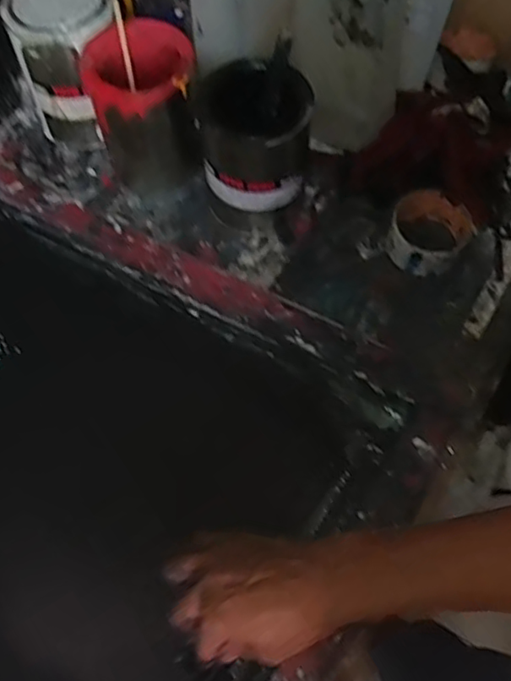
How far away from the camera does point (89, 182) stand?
70.4 centimetres

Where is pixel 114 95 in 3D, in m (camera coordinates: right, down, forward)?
(-0.130, -0.226, 0.584)

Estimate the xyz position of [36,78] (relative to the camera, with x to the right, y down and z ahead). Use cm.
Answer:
(-22.2, -26.5, 64.2)

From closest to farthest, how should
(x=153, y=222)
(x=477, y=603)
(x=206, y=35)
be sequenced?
(x=477, y=603) → (x=206, y=35) → (x=153, y=222)

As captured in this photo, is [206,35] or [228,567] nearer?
[228,567]

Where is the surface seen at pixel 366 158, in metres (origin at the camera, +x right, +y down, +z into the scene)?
(0.123, -0.201, 0.693)

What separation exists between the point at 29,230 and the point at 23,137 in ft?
0.534

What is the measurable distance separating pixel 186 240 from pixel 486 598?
450 mm

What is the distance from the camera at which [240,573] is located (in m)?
0.416

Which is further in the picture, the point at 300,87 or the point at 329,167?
the point at 329,167

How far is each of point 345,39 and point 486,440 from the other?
449 mm

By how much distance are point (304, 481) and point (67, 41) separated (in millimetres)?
470

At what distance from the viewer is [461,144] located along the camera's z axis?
2.191ft

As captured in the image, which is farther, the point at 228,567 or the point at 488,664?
the point at 488,664

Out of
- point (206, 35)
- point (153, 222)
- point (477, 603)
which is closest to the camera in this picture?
point (477, 603)

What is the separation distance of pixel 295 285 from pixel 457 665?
1.461 ft

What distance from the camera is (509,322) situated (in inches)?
25.11

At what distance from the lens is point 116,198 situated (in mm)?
692

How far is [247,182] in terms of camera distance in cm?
60.2

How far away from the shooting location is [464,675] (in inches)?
25.85

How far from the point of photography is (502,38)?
72.1cm

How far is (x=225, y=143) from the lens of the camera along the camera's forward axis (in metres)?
0.577

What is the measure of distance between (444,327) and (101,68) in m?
0.420
